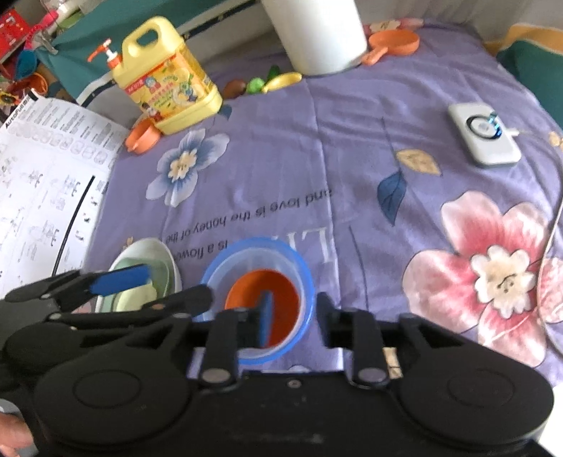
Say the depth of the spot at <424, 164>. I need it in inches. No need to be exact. 10
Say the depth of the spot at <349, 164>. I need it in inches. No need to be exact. 11
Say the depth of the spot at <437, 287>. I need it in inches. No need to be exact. 7
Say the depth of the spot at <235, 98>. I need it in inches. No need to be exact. 18
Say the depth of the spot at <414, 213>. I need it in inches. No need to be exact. 9
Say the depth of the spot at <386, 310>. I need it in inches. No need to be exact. 8
